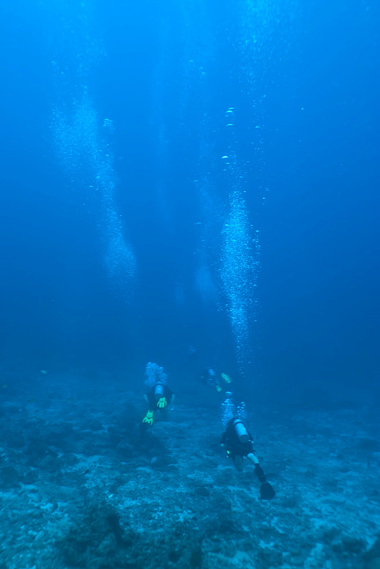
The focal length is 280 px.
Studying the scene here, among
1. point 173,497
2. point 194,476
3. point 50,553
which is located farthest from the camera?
point 194,476

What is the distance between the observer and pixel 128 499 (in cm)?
460

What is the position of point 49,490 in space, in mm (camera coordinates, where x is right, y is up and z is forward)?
(-2420, -3544, 4773)

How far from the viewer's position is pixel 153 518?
13.7 ft

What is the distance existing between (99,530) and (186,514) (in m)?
1.33

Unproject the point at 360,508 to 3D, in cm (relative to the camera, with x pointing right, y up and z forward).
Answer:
(316, -413, 513)

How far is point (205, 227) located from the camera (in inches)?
1487

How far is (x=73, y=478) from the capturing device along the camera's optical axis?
5.26m

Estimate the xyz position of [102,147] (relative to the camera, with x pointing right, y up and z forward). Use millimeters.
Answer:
(-7748, 12061, 24484)

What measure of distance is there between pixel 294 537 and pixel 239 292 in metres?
63.7

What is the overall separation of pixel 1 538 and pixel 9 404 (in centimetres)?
779

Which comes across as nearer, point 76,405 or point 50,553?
point 50,553

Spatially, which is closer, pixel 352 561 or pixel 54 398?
pixel 352 561

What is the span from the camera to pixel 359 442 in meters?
8.87

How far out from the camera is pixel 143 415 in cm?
999

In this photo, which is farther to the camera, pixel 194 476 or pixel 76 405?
pixel 76 405

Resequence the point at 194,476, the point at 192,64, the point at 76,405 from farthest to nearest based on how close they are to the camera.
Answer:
the point at 192,64 > the point at 76,405 > the point at 194,476

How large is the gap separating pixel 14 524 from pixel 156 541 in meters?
2.01

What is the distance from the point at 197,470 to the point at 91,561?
3.14 m

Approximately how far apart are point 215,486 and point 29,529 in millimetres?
3200

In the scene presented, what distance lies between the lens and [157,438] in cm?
767

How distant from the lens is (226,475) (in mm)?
5922

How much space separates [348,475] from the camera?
6.49 metres
